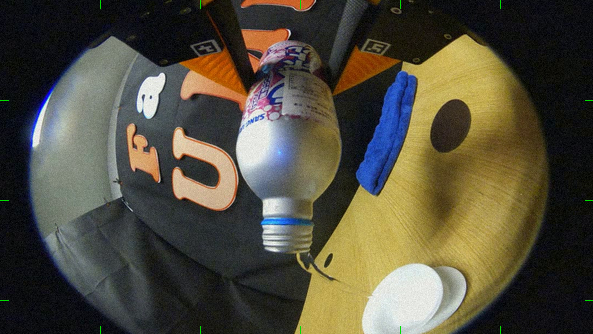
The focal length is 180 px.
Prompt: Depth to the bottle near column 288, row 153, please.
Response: 7.5 centimetres

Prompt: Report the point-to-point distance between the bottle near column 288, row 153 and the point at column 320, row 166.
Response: 1.7 centimetres

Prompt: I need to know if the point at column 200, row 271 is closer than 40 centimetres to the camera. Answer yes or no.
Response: no

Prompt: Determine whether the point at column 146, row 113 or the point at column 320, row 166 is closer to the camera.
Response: the point at column 320, row 166

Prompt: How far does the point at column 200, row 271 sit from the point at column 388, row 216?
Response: 74.1 centimetres

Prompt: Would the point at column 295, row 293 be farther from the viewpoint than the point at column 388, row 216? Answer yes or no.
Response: yes

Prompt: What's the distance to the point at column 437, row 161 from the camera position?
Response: 17.2 centimetres

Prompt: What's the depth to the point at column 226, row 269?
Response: 53.7 centimetres

